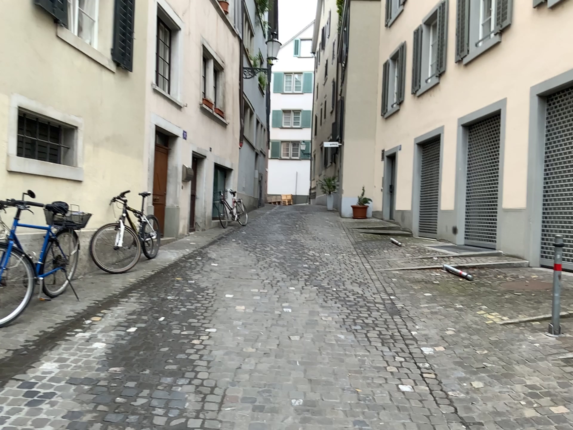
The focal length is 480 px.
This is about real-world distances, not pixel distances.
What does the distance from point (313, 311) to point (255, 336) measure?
1.00 meters

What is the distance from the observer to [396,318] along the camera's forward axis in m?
4.70

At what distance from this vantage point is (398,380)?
3262 millimetres

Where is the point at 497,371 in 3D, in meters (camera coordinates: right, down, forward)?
(1.53, 1.11, 3.40)

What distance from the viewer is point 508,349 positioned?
3.79 meters

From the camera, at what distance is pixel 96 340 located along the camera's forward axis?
3.78 meters

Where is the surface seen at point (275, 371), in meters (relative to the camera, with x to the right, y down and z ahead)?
(-0.05, 1.09, 3.33)

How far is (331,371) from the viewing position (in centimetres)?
337

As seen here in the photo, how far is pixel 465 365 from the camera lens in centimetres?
353

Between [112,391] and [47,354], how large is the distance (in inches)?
33.8

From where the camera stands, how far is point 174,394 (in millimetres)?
2930

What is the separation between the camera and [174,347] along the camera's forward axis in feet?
12.2

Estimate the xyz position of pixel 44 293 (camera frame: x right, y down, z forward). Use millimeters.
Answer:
(-2439, 804, 4906)

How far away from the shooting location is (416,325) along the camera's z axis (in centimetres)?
448
